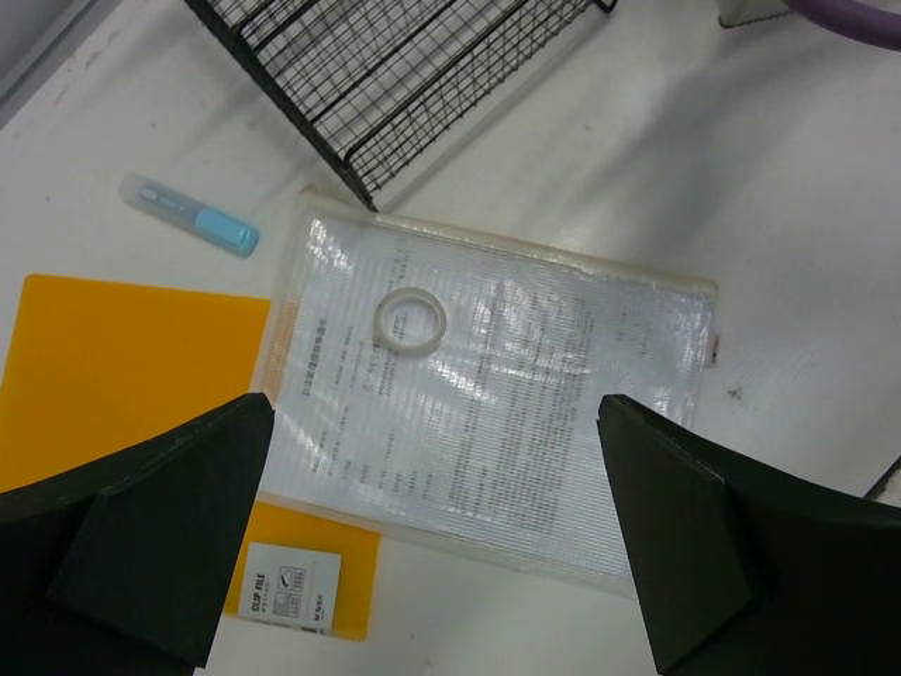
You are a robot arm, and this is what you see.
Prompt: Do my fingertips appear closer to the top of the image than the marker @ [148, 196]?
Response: No.

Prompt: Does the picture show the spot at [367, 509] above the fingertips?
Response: No.

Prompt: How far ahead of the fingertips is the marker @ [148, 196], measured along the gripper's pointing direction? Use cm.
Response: Looking down the gripper's axis, the fingertips are behind the marker @ [148, 196] by 27.9 cm.

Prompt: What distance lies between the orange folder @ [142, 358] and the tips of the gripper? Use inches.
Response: Right now, the orange folder @ [142, 358] is 14.4 in from the gripper tips.

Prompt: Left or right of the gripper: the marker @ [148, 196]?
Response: The marker @ [148, 196] is positioned to the gripper's left.

